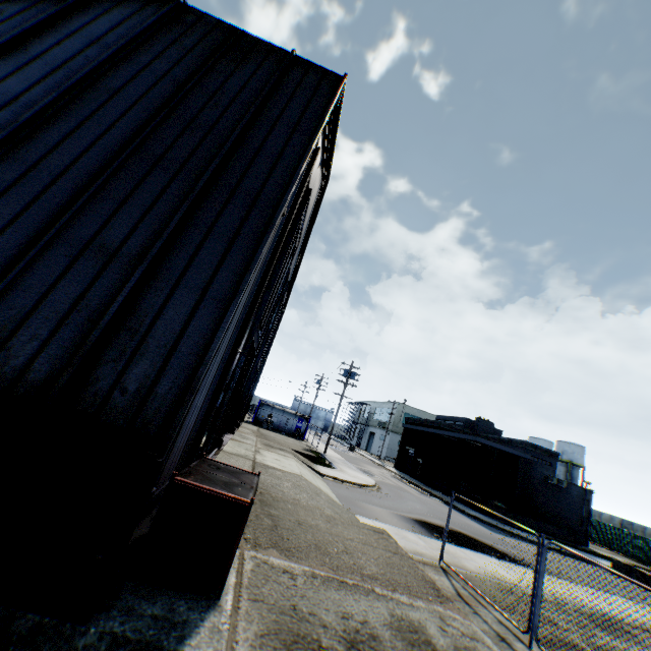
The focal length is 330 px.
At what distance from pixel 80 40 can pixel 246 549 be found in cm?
1050

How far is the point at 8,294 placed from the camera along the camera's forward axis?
429cm

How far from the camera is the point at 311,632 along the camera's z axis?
13.8ft

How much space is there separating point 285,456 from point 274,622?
587 inches

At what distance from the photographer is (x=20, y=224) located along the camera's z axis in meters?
4.73

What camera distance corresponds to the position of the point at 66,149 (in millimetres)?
5461

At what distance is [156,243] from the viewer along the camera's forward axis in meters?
5.01

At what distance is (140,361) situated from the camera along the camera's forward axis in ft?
14.3

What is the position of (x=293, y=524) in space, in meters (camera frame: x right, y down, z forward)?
(-0.78, 4.84, 7.93)

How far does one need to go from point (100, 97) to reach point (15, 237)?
11.2 ft

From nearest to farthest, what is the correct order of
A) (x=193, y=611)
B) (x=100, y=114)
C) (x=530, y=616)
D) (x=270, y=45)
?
(x=193, y=611) → (x=100, y=114) → (x=530, y=616) → (x=270, y=45)

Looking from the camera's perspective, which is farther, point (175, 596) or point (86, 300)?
point (86, 300)

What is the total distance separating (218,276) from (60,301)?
2.09 metres

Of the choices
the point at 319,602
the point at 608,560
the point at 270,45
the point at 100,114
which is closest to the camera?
the point at 319,602

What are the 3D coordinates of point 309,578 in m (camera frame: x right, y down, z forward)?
(-0.27, 4.33, 5.57)

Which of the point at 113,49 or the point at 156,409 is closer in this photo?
the point at 156,409

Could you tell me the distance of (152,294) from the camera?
4.78 m

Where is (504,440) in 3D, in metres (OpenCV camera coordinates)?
(17.98, 11.63, 32.78)

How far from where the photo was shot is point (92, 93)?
6121mm

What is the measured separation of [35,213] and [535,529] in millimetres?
37239

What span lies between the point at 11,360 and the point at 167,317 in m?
1.80

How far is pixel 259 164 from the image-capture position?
21.2 ft

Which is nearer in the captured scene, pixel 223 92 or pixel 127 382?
pixel 127 382
